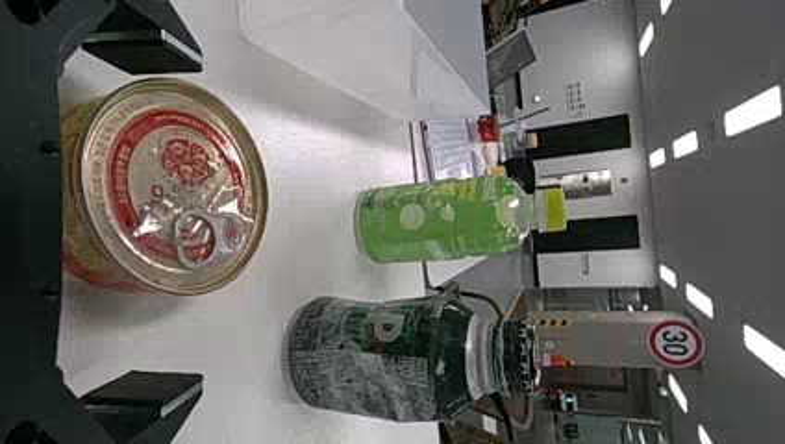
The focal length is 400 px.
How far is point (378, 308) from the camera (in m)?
0.215
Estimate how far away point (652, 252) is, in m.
6.880
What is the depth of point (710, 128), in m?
4.520
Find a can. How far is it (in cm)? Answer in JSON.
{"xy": [165, 178], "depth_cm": 13.6}
